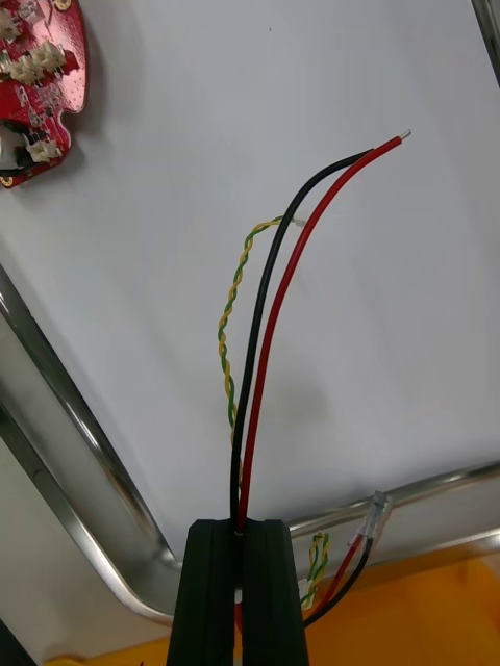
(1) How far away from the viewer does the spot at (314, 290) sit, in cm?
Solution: 17.5 cm.
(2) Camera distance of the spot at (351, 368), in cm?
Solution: 18.3 cm.
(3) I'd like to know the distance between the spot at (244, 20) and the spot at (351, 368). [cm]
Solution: 14.3 cm.
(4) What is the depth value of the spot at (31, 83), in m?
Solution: 0.151 m.
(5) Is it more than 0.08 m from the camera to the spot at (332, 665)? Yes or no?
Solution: Yes.
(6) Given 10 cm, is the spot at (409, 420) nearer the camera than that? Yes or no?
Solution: No.
